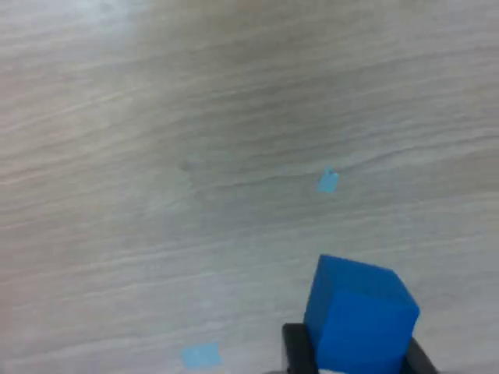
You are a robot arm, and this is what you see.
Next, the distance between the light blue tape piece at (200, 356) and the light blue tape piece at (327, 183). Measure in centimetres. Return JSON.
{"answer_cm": 15.6}
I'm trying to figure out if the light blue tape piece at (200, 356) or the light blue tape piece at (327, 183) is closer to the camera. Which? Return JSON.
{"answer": "light blue tape piece at (327, 183)"}
